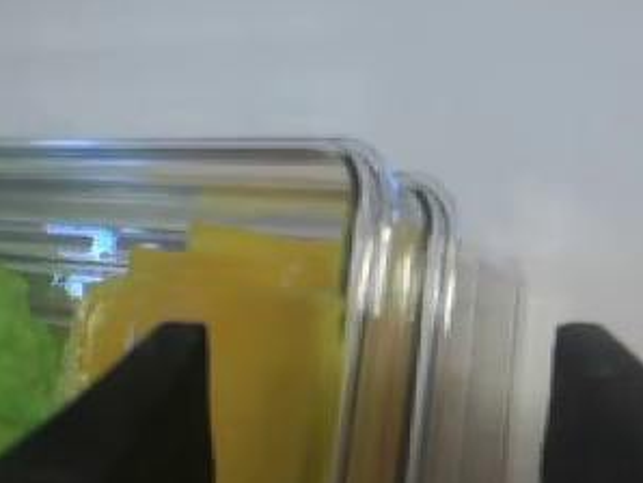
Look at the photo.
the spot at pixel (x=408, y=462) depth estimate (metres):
0.169
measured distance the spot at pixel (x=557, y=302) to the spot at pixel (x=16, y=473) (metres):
0.136
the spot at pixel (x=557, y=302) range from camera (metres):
0.202
